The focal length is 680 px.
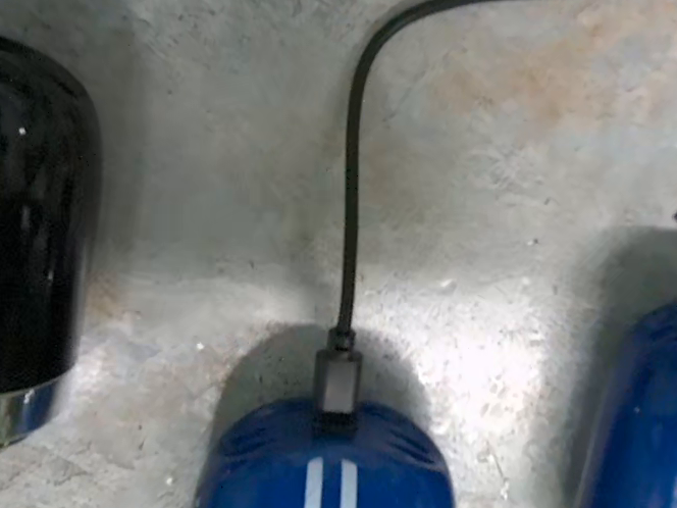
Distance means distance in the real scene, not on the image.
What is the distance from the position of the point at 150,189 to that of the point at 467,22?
74 millimetres

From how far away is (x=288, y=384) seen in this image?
16.1cm

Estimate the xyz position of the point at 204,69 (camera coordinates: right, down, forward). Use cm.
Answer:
(-2.7, -3.6, 14.1)

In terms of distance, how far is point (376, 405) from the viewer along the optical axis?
157 millimetres

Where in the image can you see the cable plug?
(339, 378)

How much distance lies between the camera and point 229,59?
141 millimetres

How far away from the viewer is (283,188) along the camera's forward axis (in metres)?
0.148

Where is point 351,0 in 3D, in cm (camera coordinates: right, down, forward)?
(0.3, -4.9, 13.8)

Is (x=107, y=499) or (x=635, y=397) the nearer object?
(x=635, y=397)

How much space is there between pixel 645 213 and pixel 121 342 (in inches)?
4.73

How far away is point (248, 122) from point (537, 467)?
0.103 meters

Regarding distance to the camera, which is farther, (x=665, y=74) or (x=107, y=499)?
(x=107, y=499)

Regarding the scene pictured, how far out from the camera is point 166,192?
0.148 metres

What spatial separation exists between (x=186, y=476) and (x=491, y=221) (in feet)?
0.290

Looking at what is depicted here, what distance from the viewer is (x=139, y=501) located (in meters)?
0.168

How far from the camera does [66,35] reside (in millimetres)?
139

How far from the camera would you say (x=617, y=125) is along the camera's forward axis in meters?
0.146
